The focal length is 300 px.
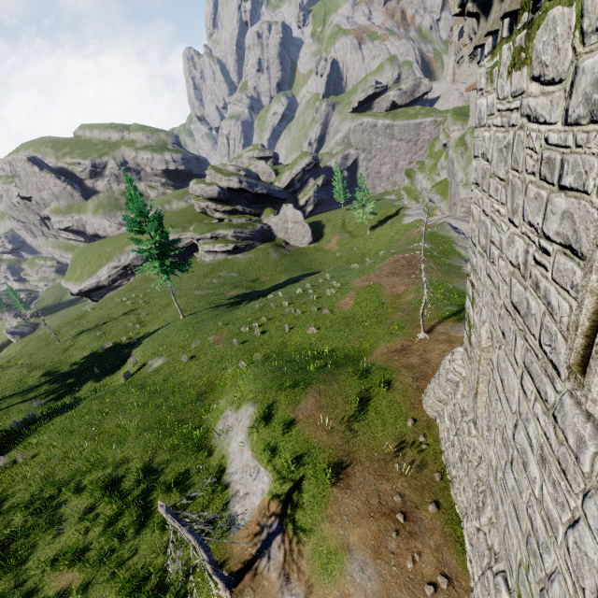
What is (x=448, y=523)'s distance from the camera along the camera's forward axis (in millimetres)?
9047

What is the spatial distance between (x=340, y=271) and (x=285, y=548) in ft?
103

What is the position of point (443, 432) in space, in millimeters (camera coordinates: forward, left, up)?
(11109, -5364, -4947)

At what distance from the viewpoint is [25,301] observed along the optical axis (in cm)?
7450

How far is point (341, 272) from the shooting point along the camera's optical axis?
37250mm

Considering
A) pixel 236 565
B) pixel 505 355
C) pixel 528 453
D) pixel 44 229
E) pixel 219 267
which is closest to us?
pixel 528 453

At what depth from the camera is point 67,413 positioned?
66.1 feet

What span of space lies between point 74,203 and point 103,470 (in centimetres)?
7406

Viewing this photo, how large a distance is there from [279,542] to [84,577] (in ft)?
26.5

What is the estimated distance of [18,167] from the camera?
210ft

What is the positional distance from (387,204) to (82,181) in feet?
228

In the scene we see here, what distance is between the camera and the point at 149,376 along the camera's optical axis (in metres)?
23.1

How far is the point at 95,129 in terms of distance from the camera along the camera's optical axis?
243 ft

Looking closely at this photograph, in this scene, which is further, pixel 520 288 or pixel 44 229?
pixel 44 229

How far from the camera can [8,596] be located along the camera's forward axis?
11.1 meters

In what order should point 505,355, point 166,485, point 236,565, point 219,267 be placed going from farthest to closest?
point 219,267, point 166,485, point 236,565, point 505,355

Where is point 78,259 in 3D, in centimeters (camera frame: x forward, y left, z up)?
(5978, 4400, 794)

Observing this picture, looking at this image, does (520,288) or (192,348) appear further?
(192,348)

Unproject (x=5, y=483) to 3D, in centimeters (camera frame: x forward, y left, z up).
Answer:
(1571, 1544, -970)

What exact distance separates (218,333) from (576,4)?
87.3 ft

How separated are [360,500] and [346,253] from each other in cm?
4639

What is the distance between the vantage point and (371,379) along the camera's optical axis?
1452cm

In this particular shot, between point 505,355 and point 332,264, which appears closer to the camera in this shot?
point 505,355
